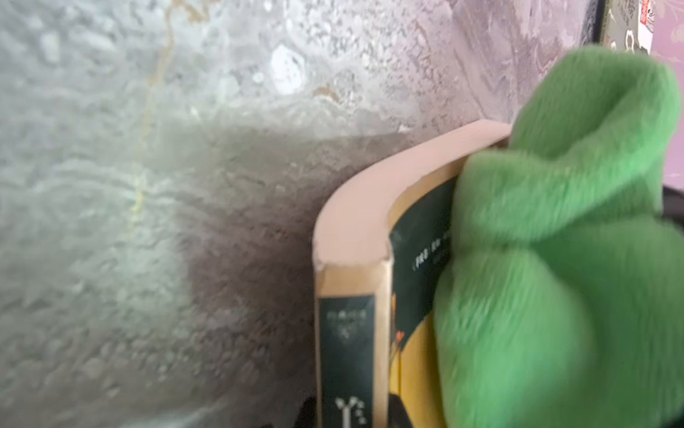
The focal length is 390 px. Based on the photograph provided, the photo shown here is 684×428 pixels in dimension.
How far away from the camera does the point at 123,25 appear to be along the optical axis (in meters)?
0.062

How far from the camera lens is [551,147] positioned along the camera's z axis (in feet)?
0.388

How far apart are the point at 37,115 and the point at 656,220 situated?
0.145m

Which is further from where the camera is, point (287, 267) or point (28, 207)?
point (287, 267)

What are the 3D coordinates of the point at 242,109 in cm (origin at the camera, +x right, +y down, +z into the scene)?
(-2.1, -2.1, 8.1)

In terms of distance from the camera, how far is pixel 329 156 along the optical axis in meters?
0.103

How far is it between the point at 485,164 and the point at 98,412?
0.106m

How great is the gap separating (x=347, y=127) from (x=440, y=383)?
79 mm

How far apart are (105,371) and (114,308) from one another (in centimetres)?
1.0

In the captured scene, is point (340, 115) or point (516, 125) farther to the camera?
point (516, 125)

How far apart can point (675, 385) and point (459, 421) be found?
0.054 metres

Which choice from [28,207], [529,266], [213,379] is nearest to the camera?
[28,207]

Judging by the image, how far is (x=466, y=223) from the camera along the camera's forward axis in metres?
0.115

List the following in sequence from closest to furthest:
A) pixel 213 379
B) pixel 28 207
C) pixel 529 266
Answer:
1. pixel 28 207
2. pixel 213 379
3. pixel 529 266

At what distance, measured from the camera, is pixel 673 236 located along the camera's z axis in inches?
4.01

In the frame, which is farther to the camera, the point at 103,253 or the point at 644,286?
the point at 644,286

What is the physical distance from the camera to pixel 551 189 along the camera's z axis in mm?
106

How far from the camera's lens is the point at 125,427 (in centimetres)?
7.4

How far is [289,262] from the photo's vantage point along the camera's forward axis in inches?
3.85

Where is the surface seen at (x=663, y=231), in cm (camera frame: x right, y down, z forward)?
(8.8, 0.4, 10.4)

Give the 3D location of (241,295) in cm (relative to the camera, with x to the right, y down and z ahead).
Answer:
(-2.2, 1.7, 8.8)

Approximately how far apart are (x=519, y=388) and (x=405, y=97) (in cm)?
8.8

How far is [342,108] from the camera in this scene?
0.104m
